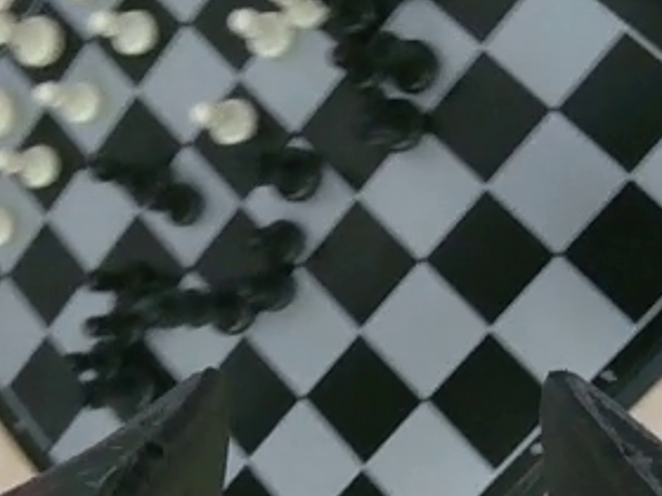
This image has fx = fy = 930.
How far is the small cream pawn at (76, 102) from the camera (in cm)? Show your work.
Physical size ≈ 2.3 cm
Edge pixels: (39, 102), (100, 102)
Size in the image = 100 - 39 = 61 px
Distance from the camera = focal length * physical size / size in the image = 930 * 2.3 / 61 = 35.1 cm
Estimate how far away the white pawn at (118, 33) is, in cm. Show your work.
Physical size ≈ 2.2 cm
Edge pixels: (93, 33), (157, 33)
Size in the image = 157 - 93 = 64 px
Distance from the camera = focal length * physical size / size in the image = 930 * 2.2 / 64 = 32.0 cm
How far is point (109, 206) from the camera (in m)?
0.346
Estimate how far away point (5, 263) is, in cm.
36.6
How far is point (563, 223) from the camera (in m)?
0.281
